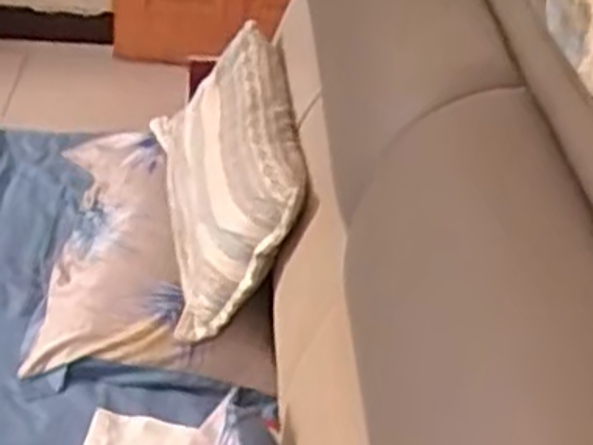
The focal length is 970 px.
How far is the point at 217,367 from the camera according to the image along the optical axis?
152.5 cm

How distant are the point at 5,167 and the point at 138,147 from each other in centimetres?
32.7

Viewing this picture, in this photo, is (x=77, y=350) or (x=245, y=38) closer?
(x=77, y=350)

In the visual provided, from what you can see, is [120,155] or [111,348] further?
[120,155]

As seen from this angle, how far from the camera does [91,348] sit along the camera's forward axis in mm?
1470

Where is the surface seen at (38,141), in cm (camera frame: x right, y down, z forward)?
(-57.6, -18.2, 213.5)

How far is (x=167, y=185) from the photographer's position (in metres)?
1.81

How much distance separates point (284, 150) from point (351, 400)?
15.52 inches

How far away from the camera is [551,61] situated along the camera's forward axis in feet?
3.31

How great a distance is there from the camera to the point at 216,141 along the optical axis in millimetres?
1724

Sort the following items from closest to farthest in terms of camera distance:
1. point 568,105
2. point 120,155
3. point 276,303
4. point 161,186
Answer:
point 568,105, point 276,303, point 161,186, point 120,155

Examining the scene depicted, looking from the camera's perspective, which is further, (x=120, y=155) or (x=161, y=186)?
(x=120, y=155)

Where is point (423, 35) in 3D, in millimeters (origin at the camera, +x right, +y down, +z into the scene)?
(208, -307, 1619)

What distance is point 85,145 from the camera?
209.9cm

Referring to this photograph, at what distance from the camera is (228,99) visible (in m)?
1.78

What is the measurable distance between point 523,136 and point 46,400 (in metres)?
0.84

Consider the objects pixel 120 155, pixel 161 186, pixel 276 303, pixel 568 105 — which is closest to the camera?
pixel 568 105

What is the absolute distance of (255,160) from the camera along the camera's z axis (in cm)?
149.8

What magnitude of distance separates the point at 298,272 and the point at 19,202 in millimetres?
847

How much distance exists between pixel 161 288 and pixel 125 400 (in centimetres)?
19.5

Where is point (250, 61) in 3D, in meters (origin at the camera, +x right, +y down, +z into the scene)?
(-0.089, -0.307, 1.862)

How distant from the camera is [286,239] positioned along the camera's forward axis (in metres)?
1.43

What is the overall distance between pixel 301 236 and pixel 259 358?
225mm
